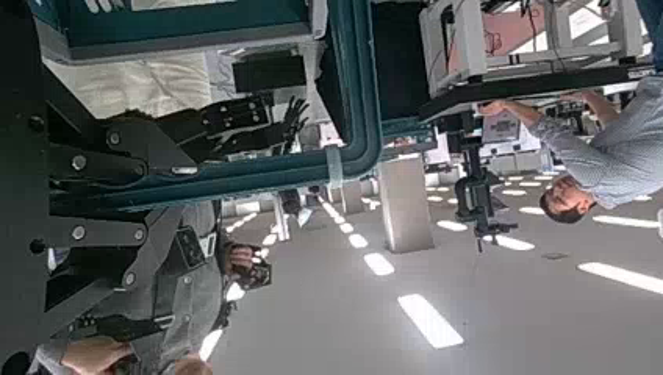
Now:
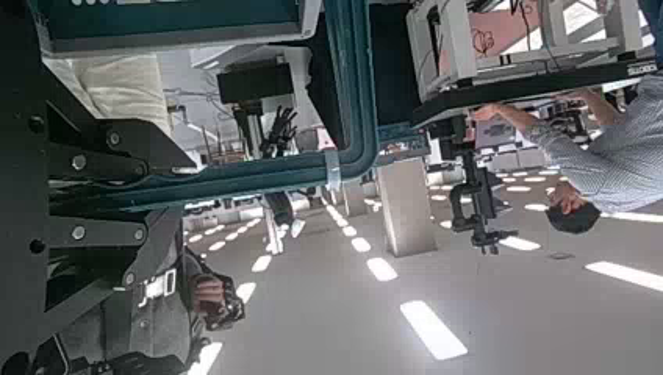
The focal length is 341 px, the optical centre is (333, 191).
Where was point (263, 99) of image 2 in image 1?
[277, 89]
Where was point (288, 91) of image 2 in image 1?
[301, 83]
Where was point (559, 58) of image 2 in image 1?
[564, 59]
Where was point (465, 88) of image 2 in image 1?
[475, 84]
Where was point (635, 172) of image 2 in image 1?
[633, 166]
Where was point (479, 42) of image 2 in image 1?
[487, 43]
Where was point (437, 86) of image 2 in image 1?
[447, 83]
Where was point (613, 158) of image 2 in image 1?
[613, 153]
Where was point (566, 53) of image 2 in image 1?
[571, 55]
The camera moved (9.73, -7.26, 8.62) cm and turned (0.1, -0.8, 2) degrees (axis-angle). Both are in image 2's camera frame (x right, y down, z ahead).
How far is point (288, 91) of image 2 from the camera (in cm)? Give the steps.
Same point in image 1: (301, 83)
Lens distortion: small
With the camera's turn undone = (301, 83) rotated by (-0.1, 0.8, -2) degrees = (302, 85)
Shift in x = 302 - 288 = 14 px
Pixels from centre = 302 - 333 = -31 px
Depth = (focal length * move right - pixels from centre * move ahead) / shift = (341 * 9.73 - (-31) * 8.62) / 14 = (3317.93 - (-267.22)) / 14 = 3585.15 / 14 = 256.1 cm
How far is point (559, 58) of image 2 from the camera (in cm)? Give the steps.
Same point in image 1: (564, 59)
Lens distortion: small
With the camera's turn undone = (564, 59) rotated by (-0.1, 0.8, -2) degrees = (566, 50)
Shift in y = 50 - 58 = -8 px, too small to triangulate
Depth by eye ~ 176.0 cm
